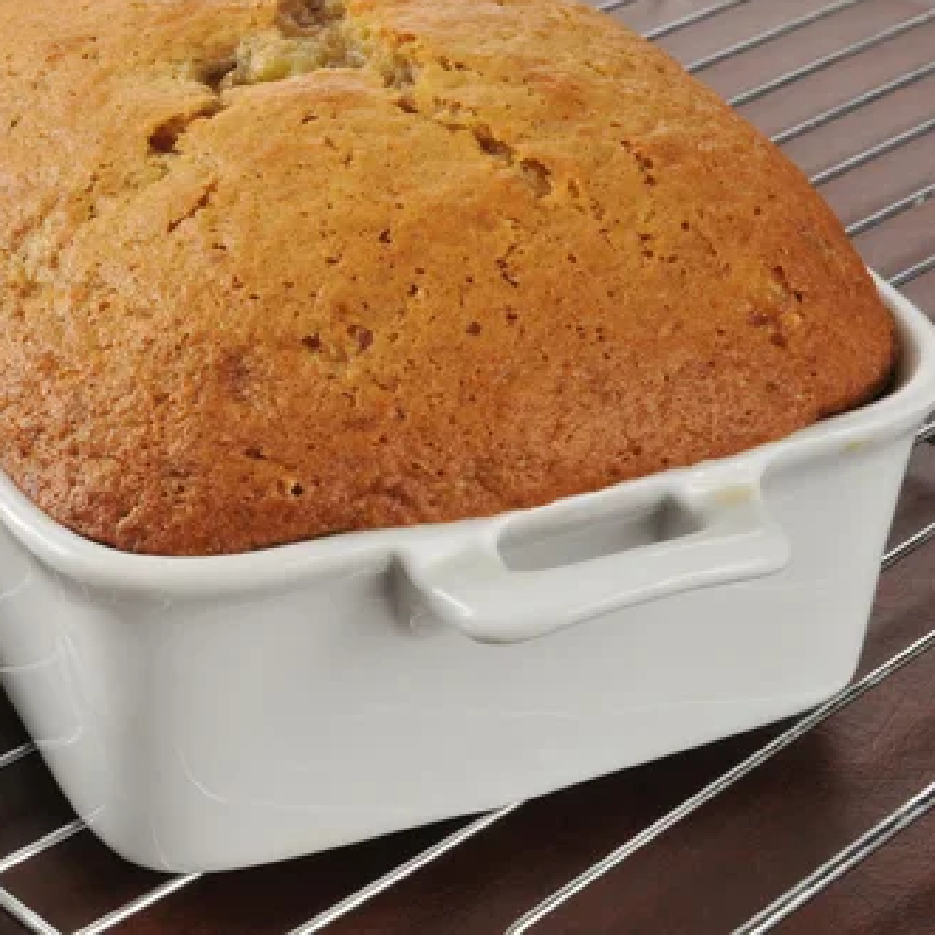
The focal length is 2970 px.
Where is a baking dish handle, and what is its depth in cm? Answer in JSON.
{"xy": [594, 580], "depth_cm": 45.7}
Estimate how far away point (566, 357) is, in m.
0.486
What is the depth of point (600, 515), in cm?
46.8
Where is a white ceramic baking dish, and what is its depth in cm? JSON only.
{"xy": [391, 614], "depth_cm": 46.7}
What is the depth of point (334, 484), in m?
0.469
